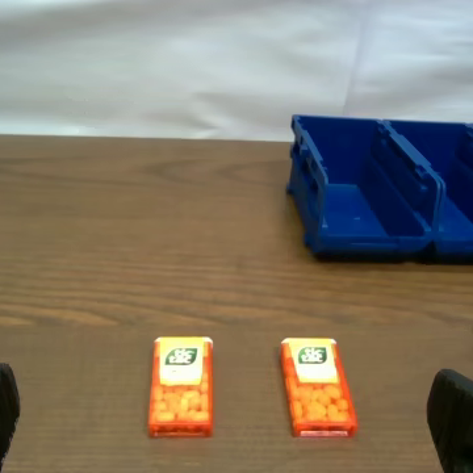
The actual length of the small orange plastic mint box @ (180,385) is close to 6.1 cm.
